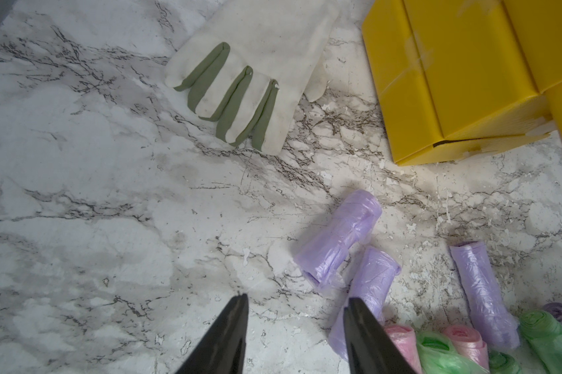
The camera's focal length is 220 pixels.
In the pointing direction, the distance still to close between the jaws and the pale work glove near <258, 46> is 24.9 cm.
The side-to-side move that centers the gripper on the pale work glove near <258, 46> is 4.3 cm to the left.
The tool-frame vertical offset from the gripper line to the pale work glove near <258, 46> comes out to 10.2 cm up.
